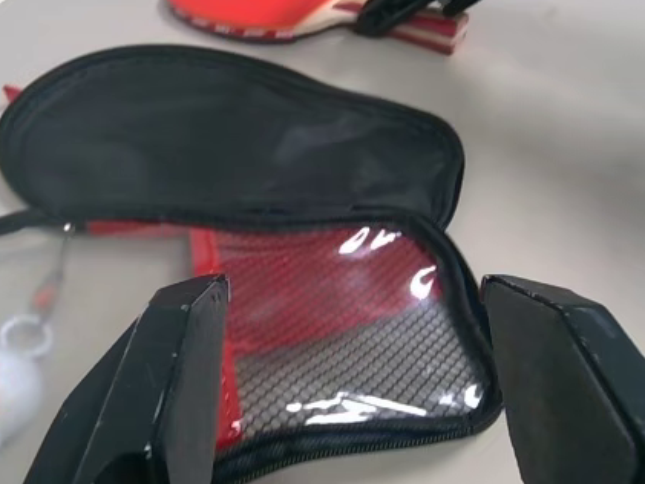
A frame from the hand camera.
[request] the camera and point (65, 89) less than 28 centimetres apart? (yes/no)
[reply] no
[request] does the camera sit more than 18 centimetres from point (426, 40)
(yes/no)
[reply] yes
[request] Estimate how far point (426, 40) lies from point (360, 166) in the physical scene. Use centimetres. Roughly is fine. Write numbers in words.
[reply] sixteen centimetres
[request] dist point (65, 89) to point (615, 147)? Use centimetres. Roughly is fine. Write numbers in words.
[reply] thirty-five centimetres
